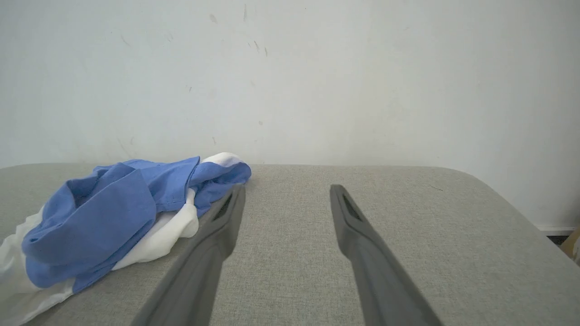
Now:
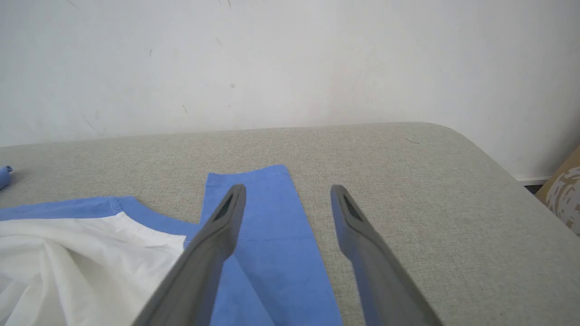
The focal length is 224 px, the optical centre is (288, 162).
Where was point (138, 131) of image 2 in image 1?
[167, 158]
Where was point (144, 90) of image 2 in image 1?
[179, 121]
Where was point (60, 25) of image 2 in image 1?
[113, 60]
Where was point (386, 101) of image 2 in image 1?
[406, 145]
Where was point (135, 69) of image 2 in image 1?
[173, 103]
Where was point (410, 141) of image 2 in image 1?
[434, 187]
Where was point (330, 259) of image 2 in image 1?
[360, 307]
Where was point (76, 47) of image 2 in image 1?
[124, 80]
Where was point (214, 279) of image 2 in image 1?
on the gripper
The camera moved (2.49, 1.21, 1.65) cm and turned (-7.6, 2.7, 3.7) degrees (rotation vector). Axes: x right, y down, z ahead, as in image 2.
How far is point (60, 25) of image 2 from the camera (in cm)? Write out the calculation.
Same point in image 1: (113, 60)
Lens distortion: too large to triangulate
Depth by eye ≈ 41.5 cm
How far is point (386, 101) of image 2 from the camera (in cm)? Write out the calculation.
Same point in image 1: (406, 145)
Lens distortion: small
Without the rotation = (406, 145) rotated by (7.6, -2.7, -3.7) degrees = (393, 108)
Shift in x = 393 - 386 = 7 px, too small to triangulate
Depth by eye ≈ 52.5 cm
